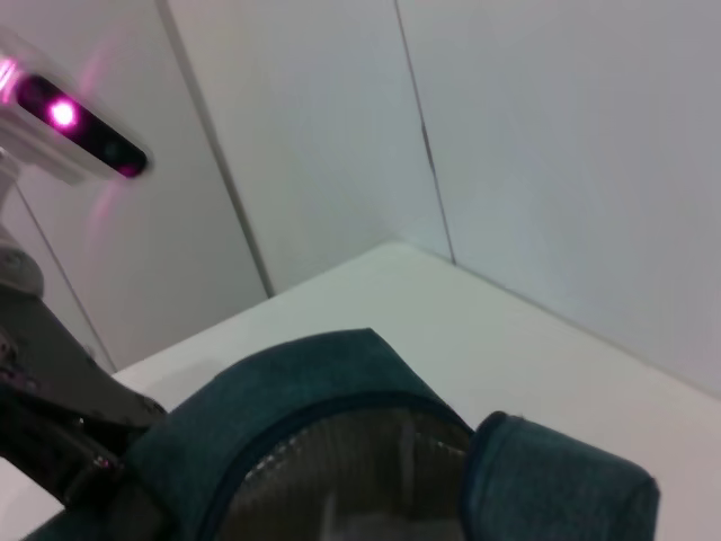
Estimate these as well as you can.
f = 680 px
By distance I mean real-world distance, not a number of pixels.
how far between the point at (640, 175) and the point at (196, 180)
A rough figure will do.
106 centimetres
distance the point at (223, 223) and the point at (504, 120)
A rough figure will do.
98 centimetres
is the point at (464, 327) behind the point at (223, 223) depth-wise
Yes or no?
No
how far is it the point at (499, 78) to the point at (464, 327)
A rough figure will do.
21 centimetres
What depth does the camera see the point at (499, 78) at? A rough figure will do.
49 centimetres
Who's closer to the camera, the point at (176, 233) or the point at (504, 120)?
The point at (504, 120)
